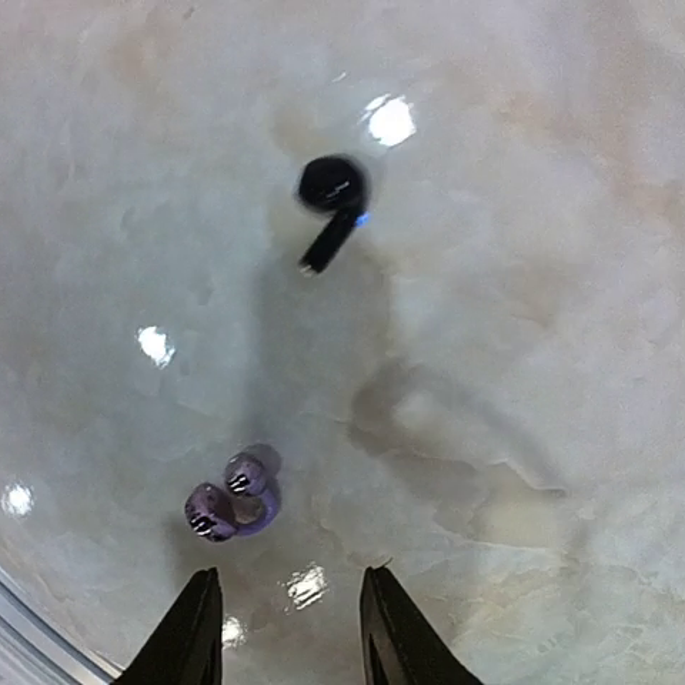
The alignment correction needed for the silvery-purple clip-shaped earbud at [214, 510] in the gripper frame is 2.3 cm left and 2.4 cm down.
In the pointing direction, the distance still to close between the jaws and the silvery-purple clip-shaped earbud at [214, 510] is 4.9 cm.
